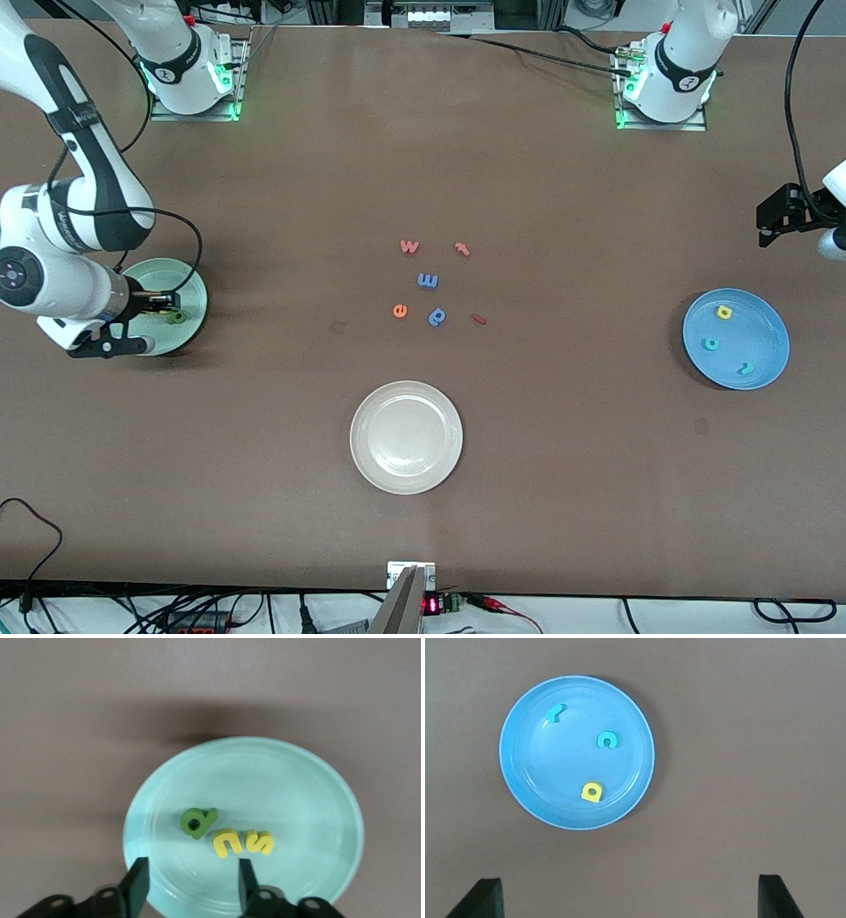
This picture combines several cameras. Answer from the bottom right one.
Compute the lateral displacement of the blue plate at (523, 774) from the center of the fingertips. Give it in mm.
169 millimeters left
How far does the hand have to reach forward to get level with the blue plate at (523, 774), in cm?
39.7 centimeters
